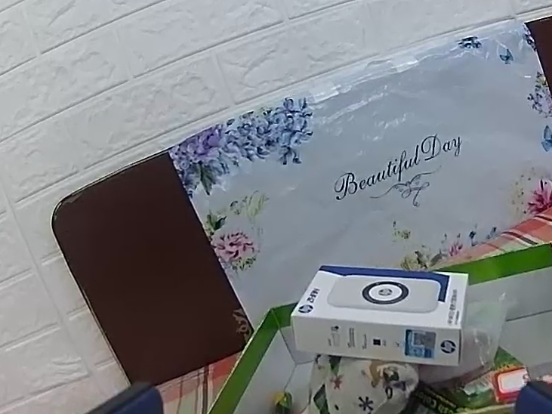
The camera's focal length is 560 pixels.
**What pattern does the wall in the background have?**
A white brick pattern

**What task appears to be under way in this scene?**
Packing or unpacking a box

**Report the longest visible dimension of the white HP carton seen at column 381, row 322. A rough figure will do.**
It comes to about 12cm.

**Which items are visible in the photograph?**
The photograph shows a brown board with a floral covering, a white HP carton, a green-edged open box holding assorted items, a checked cloth and a white wall.

